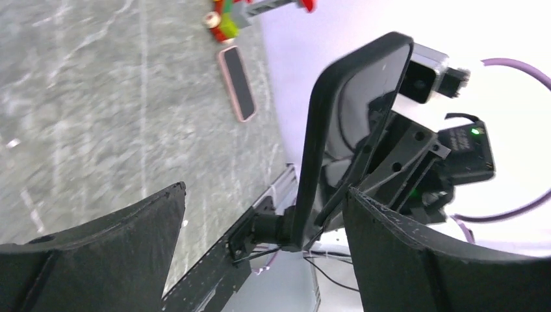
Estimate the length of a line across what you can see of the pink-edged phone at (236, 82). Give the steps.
Physical span ≈ 15.3 cm
Edges: (226, 48), (248, 120)
Apparent span = √((248 - 226)² + (120 - 48)²) = 75 px
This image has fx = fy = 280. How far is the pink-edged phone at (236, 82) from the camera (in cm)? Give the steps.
Distance from the camera = focal length × physical span / apparent span = 280 × 15.3 / 75 = 57.1 cm
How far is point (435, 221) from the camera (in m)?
0.363
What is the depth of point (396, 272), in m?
0.083
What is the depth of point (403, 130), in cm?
24.9
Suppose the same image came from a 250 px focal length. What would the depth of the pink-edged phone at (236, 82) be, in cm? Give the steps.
Distance from the camera = focal length × physical span / apparent span = 250 × 15.3 / 75 = 51.0 cm
